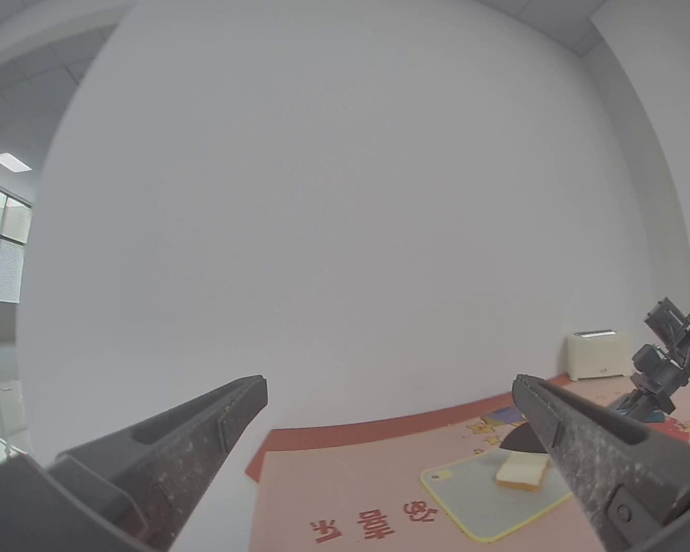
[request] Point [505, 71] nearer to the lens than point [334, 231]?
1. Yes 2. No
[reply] 2. No
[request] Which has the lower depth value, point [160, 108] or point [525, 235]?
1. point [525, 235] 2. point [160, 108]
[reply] 2. point [160, 108]
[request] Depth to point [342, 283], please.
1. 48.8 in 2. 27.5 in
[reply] 2. 27.5 in
